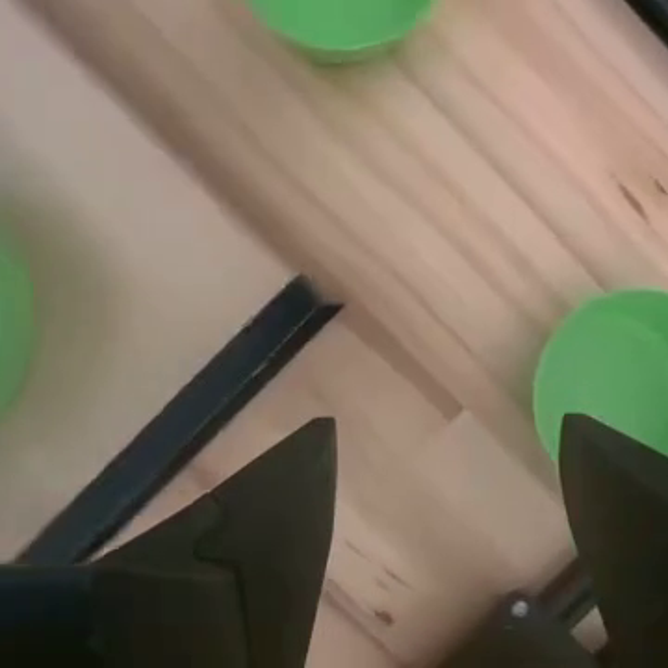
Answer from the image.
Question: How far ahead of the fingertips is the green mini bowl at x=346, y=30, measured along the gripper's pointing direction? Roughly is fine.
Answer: 27 cm

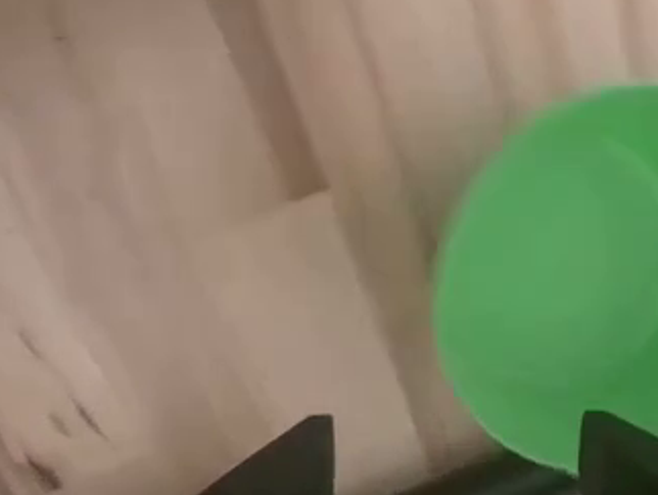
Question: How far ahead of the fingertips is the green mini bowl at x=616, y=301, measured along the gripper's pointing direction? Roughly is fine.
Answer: 14 cm

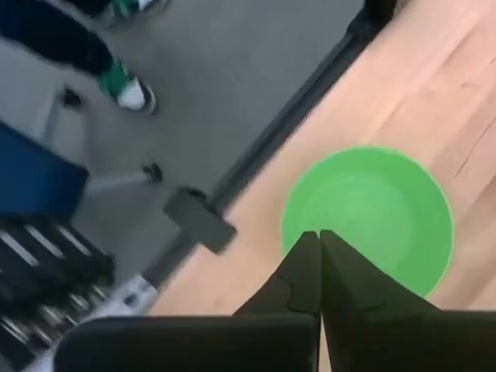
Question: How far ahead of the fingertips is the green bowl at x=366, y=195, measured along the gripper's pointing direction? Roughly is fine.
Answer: 16 cm

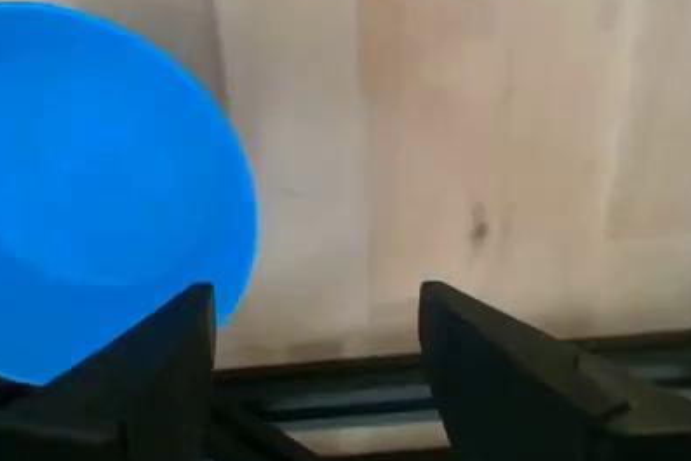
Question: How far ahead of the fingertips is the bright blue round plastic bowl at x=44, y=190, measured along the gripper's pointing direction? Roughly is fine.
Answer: 10 cm

